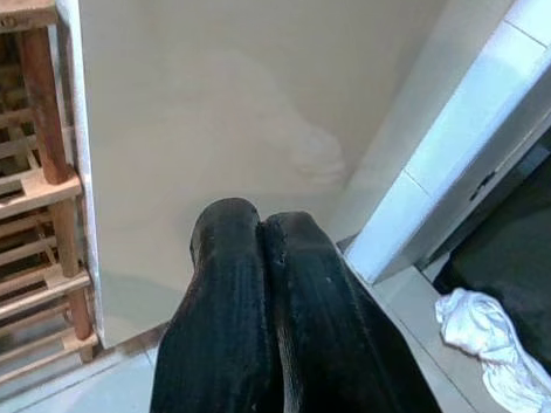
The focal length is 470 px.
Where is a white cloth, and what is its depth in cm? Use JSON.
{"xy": [507, 370], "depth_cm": 93.4}
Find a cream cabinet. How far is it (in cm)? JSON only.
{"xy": [235, 101], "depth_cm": 46.9}
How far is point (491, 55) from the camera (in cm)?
66.2
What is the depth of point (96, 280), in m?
0.61
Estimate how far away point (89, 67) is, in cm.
35.5
